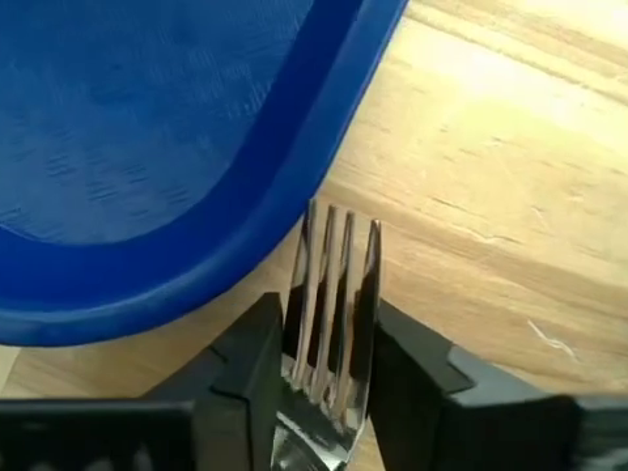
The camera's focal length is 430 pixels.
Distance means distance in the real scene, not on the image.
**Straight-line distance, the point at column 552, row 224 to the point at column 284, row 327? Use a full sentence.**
The segment joining the point at column 552, row 224 and the point at column 284, row 327 has a length of 8.0 cm.

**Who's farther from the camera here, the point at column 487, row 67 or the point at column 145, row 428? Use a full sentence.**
Of the point at column 487, row 67 and the point at column 145, row 428, the one sitting further away is the point at column 487, row 67.

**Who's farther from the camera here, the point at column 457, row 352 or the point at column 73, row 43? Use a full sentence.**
Of the point at column 457, row 352 and the point at column 73, row 43, the one sitting further away is the point at column 73, row 43.

